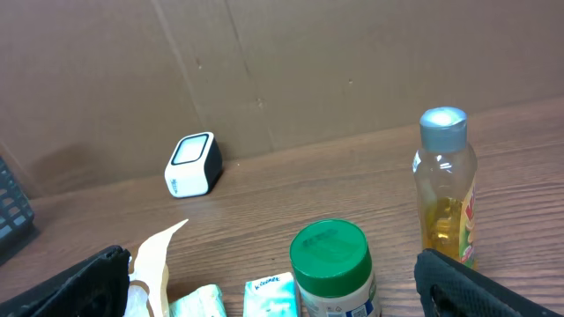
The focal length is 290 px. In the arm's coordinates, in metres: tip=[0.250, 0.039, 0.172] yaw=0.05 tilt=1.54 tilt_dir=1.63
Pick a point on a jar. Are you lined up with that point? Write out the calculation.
Jar: at (330, 263)
Going straight down, the gripper lands: below the picture
Gap right in the picture ≈ 0.012 m
Gap up in the picture ≈ 0.093 m
Picture right, in the arm's axes = (cos(yaw), sin(yaw)) = (cos(0.05), sin(0.05)) = (0.999, 0.050)
Picture up, in the arm's axes = (-sin(yaw), cos(yaw)) = (-0.050, 0.999)
Move = gap right × picture right + gap up × picture up = 0.012 × (0.999, 0.050) + 0.093 × (-0.050, 0.999) = (0.007, 0.094) m
New position = tip + move = (0.250, 0.039) + (0.007, 0.094) = (0.257, 0.133) m
Distance to move = √(0.007² + 0.094²) = 0.094 m
Lined up (within 0.02 m)? 0.094 ≥ 0.02, so no
